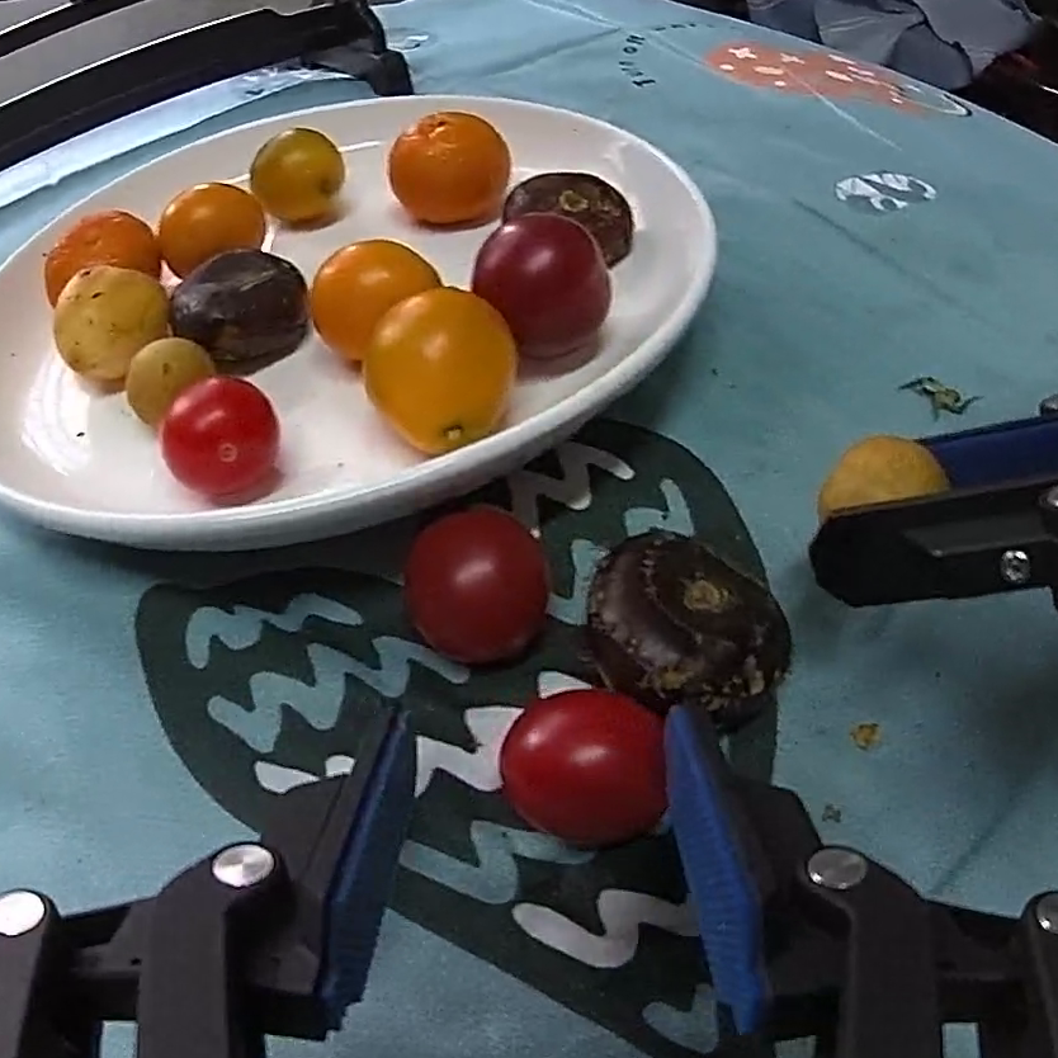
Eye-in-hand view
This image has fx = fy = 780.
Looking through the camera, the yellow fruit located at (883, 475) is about 134 mm away.
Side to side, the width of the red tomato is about 29 mm.
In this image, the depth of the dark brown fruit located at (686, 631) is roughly 140 mm.
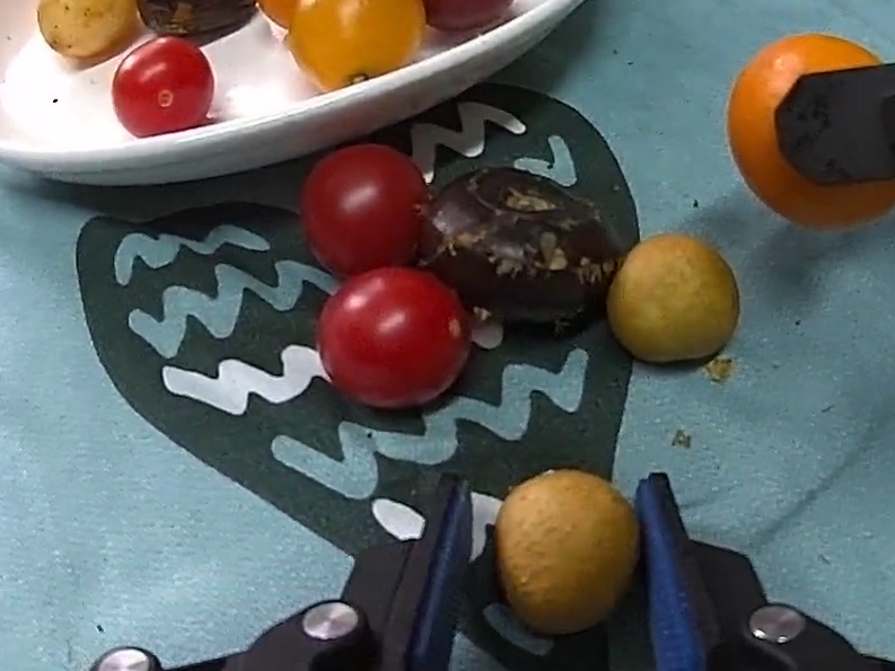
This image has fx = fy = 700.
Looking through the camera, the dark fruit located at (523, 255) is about 134 mm away.
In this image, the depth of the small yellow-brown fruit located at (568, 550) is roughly 104 mm.
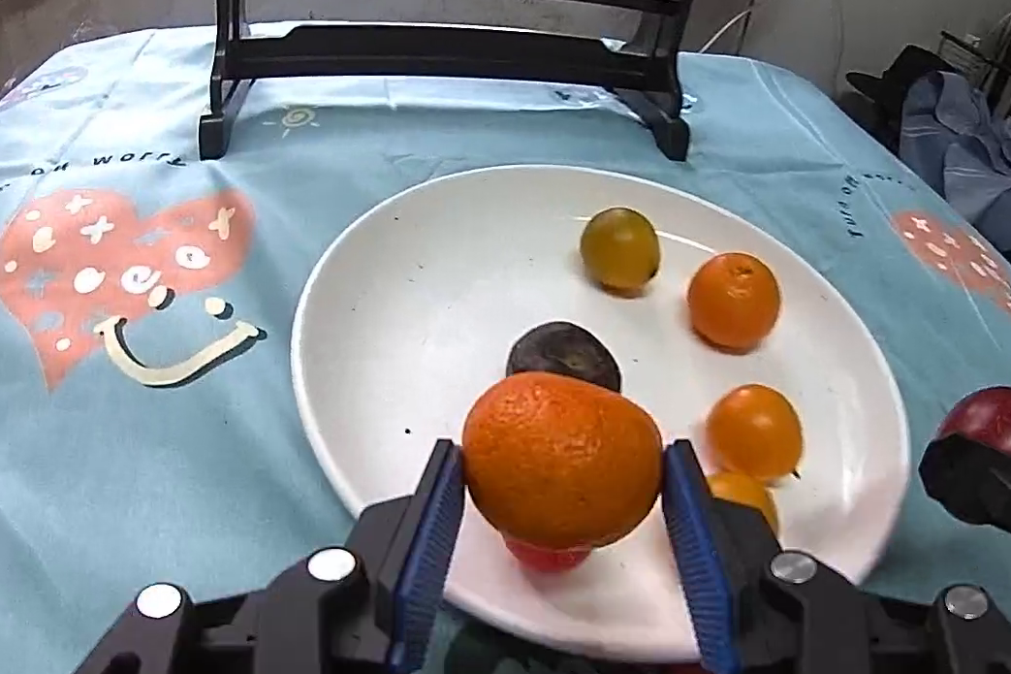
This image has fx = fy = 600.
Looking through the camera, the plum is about 125 mm away.
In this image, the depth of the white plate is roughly 253 mm.
